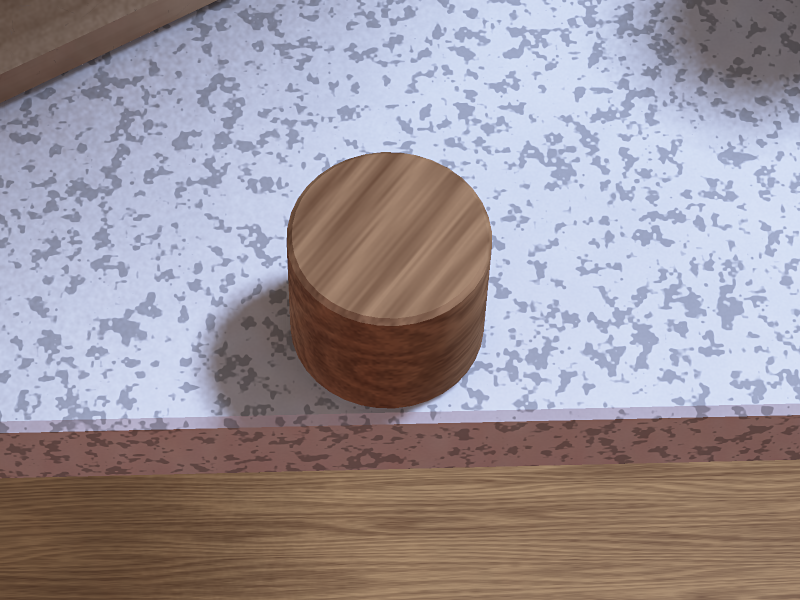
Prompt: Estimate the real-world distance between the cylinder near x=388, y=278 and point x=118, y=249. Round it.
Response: Just about 8 centimeters.

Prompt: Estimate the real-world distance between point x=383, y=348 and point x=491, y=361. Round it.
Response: Just about 4 centimeters.

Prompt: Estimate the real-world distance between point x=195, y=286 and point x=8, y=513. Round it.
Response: Just about 103 centimeters.

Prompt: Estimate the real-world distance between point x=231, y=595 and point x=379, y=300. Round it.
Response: Just about 105 centimeters.

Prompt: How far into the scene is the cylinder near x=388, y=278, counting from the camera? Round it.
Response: Somewhere near 51 centimeters.

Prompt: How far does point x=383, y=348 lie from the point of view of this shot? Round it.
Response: Somewhere near 51 centimeters.

